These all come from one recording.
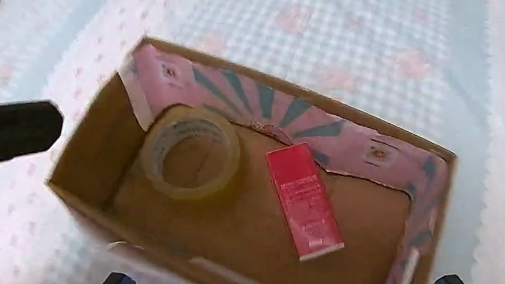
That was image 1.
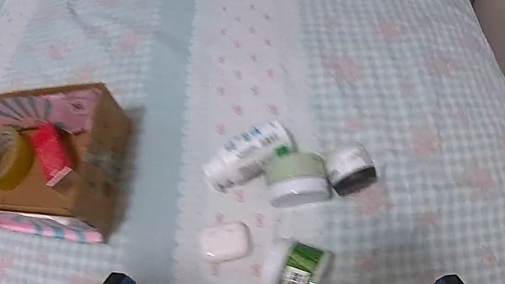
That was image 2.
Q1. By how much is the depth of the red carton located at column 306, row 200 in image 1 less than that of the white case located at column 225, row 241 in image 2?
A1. 3 inches.

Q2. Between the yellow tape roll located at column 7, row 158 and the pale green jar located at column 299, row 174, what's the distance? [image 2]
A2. 18 inches.

